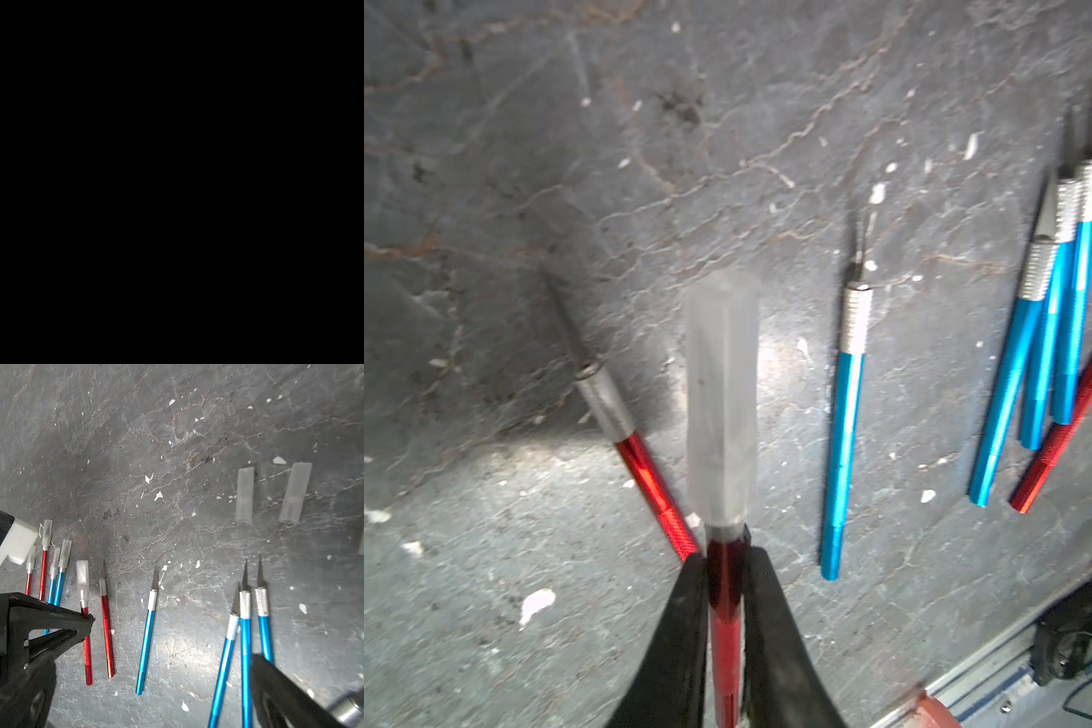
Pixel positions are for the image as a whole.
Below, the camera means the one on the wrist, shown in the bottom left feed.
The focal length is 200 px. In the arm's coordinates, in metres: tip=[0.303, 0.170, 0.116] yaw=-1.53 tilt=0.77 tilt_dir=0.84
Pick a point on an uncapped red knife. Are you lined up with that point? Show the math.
Uncapped red knife: pixel (107, 632)
Going straight down, the gripper lands at: (224, 612)
Offset right in the image: about -0.145 m
Offset up in the image: about -0.044 m
Image right, in the arm's axes = (cos(yaw), sin(yaw)) = (cos(-1.53), sin(-1.53)) = (0.041, -0.999)
Image up, in the arm's axes = (-sin(yaw), cos(yaw)) = (0.999, 0.041)
Move = offset right * image right + offset up * image up = -0.145 * (0.041, -0.999) + (-0.044) * (0.999, 0.041) = (-0.050, 0.143) m
Target = tip + move = (0.303, 0.170) + (-0.050, 0.143) = (0.253, 0.313) m
Length of the move = sqrt((-0.050)^2 + 0.143^2) = 0.151 m
Lined up (within 0.02 m)? 0.151 >= 0.02, so no
